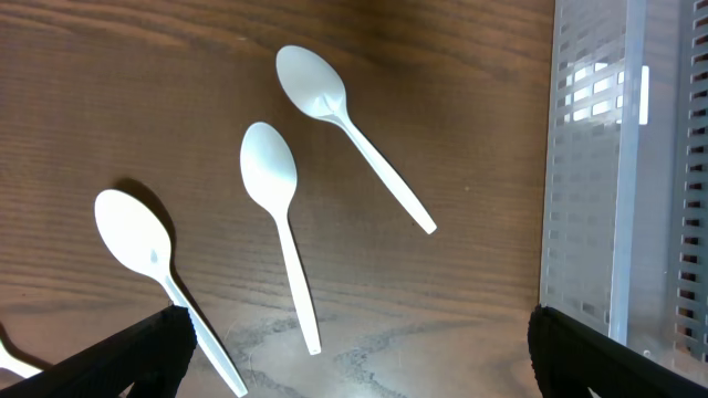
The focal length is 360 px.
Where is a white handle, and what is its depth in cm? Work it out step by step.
Pixel: (295, 274)
Endpoints: (281, 217), (316, 354)
Size in the image = √((316 - 281)² + (354 - 217)²) = 141 px
True size ≈ 10.2 cm
Distance from the camera = focal length × true size / size in the image = 360 × 10.2 / 141 = 26.0 cm
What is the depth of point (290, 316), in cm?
25.6
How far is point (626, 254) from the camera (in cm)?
20.1
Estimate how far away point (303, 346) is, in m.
0.26
